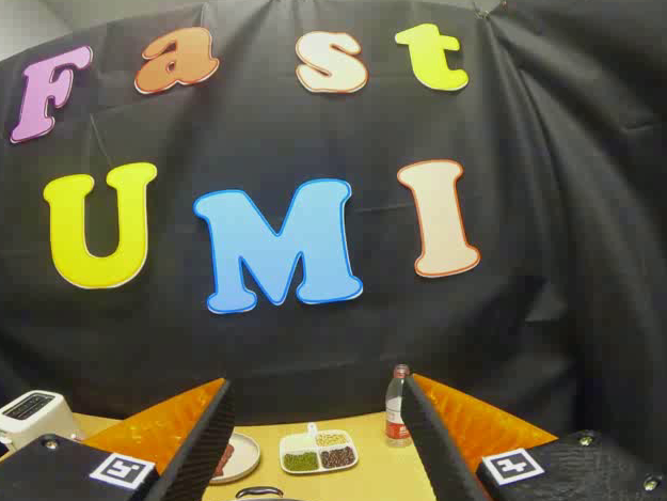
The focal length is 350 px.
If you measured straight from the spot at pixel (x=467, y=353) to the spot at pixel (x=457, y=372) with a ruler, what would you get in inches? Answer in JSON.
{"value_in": 2.5}
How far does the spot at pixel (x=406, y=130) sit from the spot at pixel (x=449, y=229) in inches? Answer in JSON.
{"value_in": 11.7}
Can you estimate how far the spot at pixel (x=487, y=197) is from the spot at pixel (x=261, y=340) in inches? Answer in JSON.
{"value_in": 27.0}
